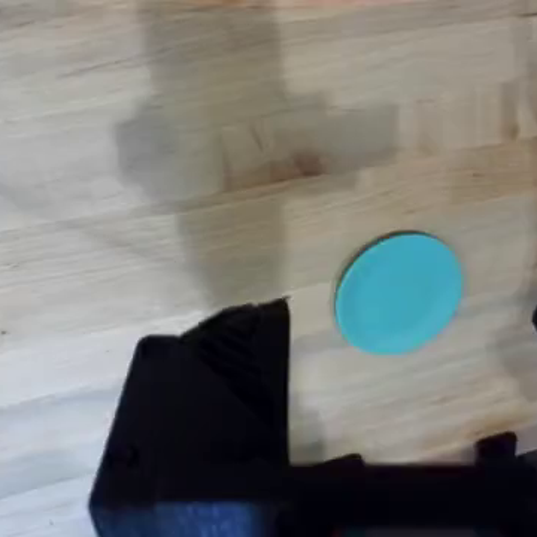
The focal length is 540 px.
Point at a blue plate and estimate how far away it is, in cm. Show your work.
Location: (402, 282)
Edges: (351, 342), (446, 247)
Size in the image = √((446 - 351)² + (342 - 247)²) = 134 px
Real size ≈ 11.4 cm
Distance from the camera = focal length × real size / size in the image = 540 × 11.4 / 134 = 45.9 cm
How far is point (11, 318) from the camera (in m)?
0.396
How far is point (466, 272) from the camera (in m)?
0.480
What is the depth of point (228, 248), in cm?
41.5
